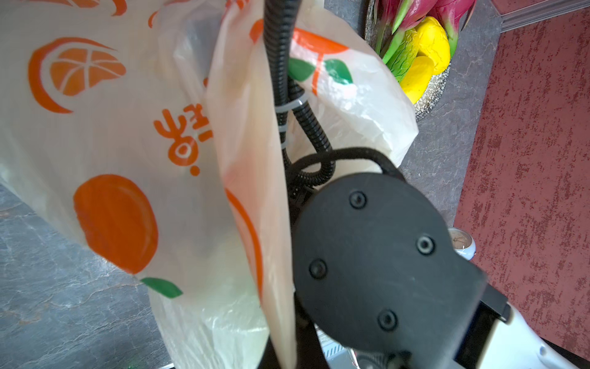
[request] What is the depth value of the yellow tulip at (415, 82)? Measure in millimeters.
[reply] 345 millimetres.
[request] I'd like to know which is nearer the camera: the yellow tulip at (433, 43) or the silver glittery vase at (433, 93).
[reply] The yellow tulip.
